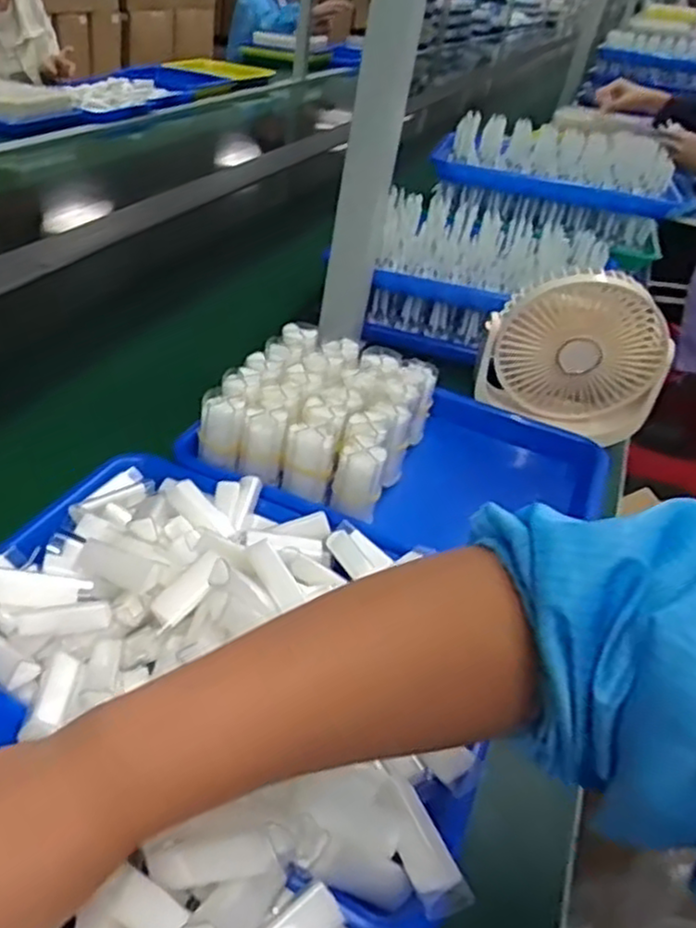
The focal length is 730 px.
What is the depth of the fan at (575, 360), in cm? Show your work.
Opposite edges: (491, 313), (666, 378)
Physical size ≈ 17.5 cm
Size in the image = sqrt((666 - 491)^2 + (378 - 313)^2) = 187 px
Distance from the camera = focal length * physical size / size in the image = 730 * 17.5 / 187 = 68.3 cm
